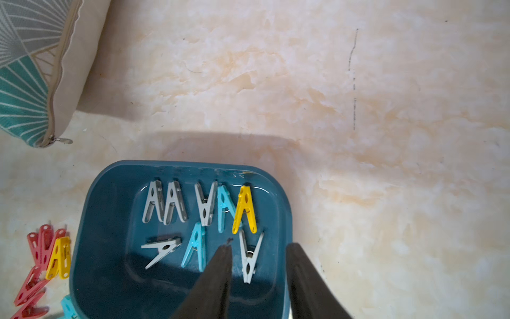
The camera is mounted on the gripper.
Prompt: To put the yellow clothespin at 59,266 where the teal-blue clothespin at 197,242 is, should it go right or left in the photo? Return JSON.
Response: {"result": "right"}

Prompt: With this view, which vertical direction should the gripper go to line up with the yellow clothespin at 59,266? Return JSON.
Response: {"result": "down"}

